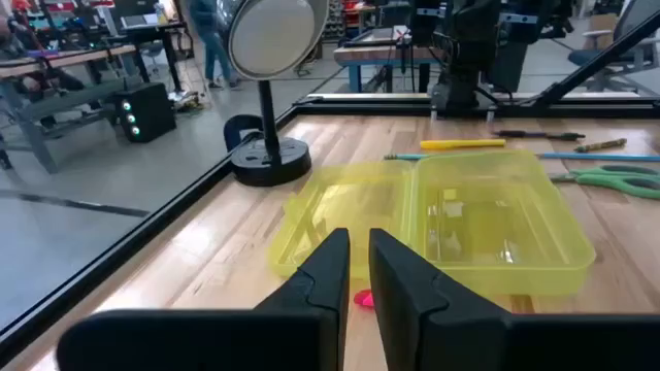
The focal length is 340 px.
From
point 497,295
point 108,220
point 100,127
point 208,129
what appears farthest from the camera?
point 100,127

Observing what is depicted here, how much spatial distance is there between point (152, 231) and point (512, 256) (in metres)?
0.406

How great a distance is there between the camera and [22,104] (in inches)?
111.41

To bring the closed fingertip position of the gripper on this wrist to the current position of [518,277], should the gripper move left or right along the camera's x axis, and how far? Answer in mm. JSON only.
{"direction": "right", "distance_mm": 138}

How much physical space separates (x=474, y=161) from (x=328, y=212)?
0.207 m

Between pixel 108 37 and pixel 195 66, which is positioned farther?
pixel 195 66

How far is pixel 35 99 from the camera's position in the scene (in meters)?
2.996

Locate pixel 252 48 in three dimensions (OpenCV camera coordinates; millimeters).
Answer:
(-80, -140, 333)

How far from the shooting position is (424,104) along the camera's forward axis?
0.736 m

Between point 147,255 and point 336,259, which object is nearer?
point 336,259

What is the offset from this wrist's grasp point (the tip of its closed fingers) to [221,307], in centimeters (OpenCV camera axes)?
(-11.2, 9.0, 19.5)

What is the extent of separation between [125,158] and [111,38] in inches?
59.59

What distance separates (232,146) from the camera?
0.689 m

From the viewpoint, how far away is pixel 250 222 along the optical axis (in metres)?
0.422

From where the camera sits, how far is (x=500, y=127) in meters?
0.621

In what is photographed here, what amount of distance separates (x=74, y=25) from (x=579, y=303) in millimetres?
4173

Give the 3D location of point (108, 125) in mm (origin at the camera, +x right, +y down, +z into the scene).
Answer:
(-2597, -738, 3847)

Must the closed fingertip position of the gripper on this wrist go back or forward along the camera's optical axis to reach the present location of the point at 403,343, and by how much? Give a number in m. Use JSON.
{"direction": "back", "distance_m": 0.036}

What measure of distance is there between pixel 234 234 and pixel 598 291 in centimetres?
36.7

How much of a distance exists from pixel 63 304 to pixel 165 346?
0.380 m

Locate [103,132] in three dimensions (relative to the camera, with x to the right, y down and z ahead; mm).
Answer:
(-2547, -627, 3687)

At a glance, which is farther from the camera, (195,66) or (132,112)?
(195,66)

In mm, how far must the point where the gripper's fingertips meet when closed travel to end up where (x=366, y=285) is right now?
211

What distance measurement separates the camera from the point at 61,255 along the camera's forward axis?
1812 mm

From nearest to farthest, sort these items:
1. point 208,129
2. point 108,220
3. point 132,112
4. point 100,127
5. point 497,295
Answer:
point 497,295 → point 108,220 → point 132,112 → point 208,129 → point 100,127

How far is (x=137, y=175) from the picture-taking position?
8.618ft

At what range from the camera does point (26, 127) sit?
2829 millimetres
